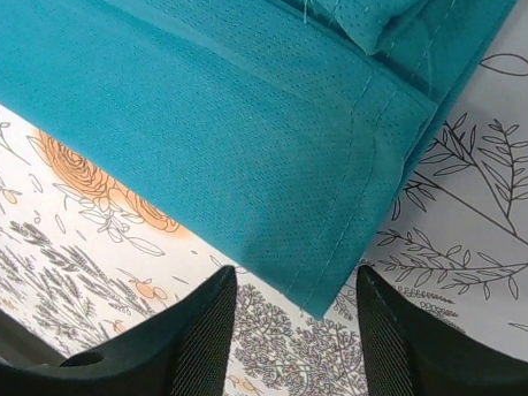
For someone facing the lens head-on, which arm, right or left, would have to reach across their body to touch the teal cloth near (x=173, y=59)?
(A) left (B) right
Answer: A
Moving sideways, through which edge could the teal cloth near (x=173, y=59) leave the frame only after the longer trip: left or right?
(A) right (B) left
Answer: A
